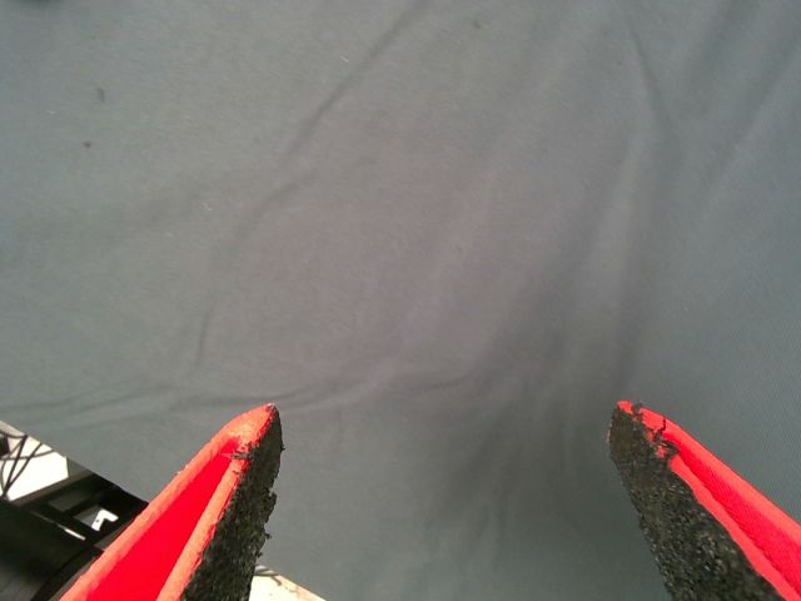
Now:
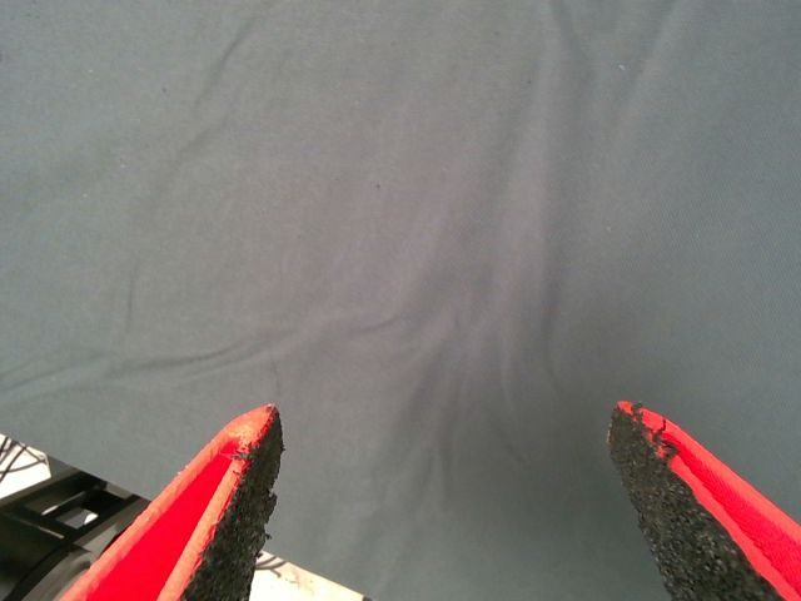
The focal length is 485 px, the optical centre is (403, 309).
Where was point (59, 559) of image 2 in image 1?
[83, 562]
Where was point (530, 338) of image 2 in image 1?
[596, 408]
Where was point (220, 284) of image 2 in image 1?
[294, 330]
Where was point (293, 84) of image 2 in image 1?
[384, 144]
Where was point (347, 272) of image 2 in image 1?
[420, 329]
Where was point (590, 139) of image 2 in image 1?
[674, 220]
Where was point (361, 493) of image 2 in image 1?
[412, 544]
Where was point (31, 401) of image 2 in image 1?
[96, 426]
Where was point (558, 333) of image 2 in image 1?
hidden
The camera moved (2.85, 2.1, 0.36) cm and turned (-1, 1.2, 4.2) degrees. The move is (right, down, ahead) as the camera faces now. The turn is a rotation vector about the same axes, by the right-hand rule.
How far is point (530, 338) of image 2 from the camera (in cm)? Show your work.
Match in image 1: (596, 408)
Lens distortion: small
With the camera's turn undone = (596, 408) rotated by (1, -1.2, -4.2) degrees = (590, 385)
Disparity in x = 590 − 530 = 60 px
Pixels from centre = 590 − 403 = 187 px
Depth = (focal length × move right − pixels from centre × move ahead) / disparity = (485 × 2.85 − 187 × 0.36) / 60 = (1382.25 − 67.32) / 60 = 1314.93 / 60 = 21.9 cm
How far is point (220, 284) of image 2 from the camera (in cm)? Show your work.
Match in image 1: (294, 330)
Lens distortion: small
With the camera's turn undone = (294, 330) rotated by (1, -1.2, -4.2) degrees = (285, 330)
Disparity in x = 285 − 220 = 65 px
Pixels from centre = 285 − 403 = -118 px
Depth = (focal length × move right − pixels from centre × move ahead) / disparity = (485 × 2.85 − (-118) × 0.36) / 65 = (1382.25 − (-42.48)) / 65 = 1424.73 / 65 = 21.9 cm
